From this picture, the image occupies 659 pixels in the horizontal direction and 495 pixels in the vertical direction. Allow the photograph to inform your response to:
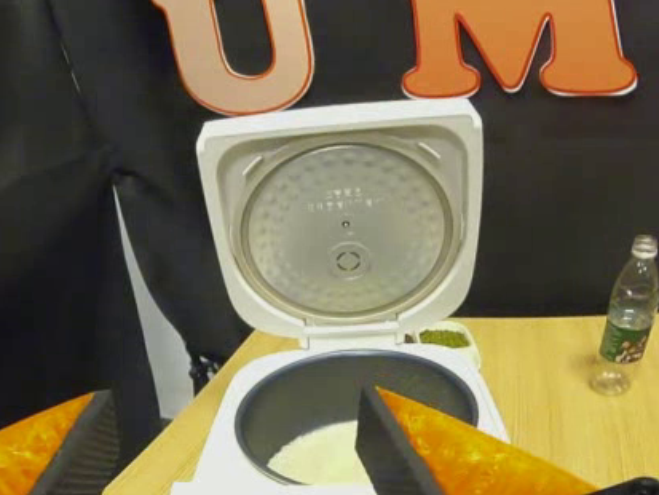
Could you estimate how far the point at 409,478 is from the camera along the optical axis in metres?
0.108

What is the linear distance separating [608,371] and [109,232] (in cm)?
102.6

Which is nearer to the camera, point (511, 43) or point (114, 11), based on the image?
point (511, 43)

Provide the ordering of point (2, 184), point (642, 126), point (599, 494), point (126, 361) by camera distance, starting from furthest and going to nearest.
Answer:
point (126, 361) > point (2, 184) > point (642, 126) > point (599, 494)

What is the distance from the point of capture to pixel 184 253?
45.86 inches

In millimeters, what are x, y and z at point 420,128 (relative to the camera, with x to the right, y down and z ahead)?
(74, -104, 389)

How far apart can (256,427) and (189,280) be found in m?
0.814

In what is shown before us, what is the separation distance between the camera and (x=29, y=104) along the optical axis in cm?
84.5

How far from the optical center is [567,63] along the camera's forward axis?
64.2 cm

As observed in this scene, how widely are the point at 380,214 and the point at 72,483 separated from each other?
372mm

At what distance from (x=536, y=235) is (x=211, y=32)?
0.699 meters

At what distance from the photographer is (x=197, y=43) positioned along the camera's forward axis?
0.870 metres

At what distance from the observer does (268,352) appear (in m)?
0.825

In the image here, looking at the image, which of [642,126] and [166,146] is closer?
[642,126]

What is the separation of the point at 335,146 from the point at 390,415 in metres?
0.309

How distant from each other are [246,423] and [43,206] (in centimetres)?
71.3

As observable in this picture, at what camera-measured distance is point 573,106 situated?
67.0cm

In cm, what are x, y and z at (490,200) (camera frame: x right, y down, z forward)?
(25.9, -7.8, 78.3)

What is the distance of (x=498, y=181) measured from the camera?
76.6cm

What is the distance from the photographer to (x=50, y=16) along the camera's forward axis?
0.911 meters

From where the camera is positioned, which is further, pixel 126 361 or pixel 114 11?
pixel 126 361

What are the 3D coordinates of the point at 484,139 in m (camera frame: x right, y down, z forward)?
(0.243, -0.179, 0.746)

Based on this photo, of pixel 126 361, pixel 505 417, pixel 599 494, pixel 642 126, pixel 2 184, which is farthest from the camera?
pixel 126 361
